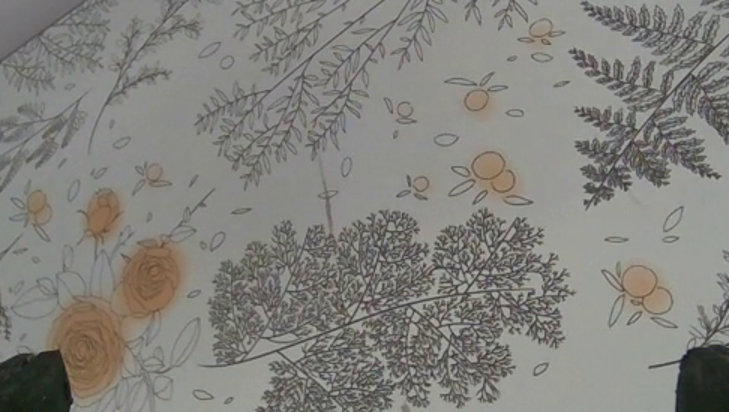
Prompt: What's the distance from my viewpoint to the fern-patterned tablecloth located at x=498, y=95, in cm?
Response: Looks like 22.7 centimeters.

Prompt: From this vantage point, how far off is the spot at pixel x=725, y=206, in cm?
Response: Looks like 19.8 centimeters.

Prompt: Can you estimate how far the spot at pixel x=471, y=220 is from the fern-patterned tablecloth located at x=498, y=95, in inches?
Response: 1.8 inches

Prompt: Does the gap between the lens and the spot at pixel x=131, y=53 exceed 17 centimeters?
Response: Yes

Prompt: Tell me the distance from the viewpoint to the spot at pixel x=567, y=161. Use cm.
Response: The depth is 21.6 centimeters.

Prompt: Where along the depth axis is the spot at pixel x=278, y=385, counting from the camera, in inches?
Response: I'd estimate 9.3 inches.

